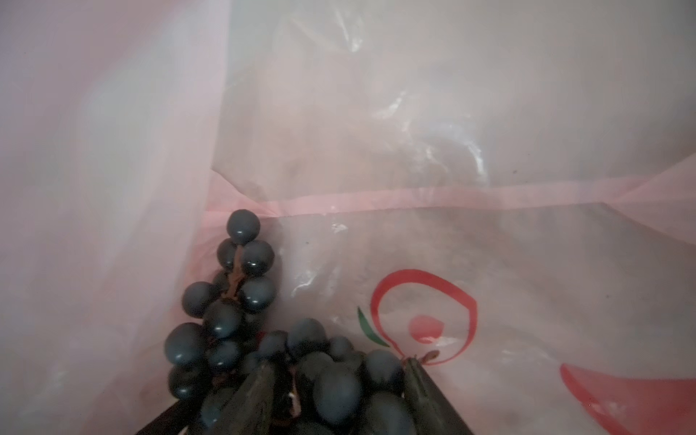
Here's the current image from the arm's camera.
pre-approach TCP alignment for the bag seen at <376, 112> (centimetres; count right and up as positive)	(+2, +8)
end effector advance needed to reach the bag seen at <376, 112> (centimetres)	9
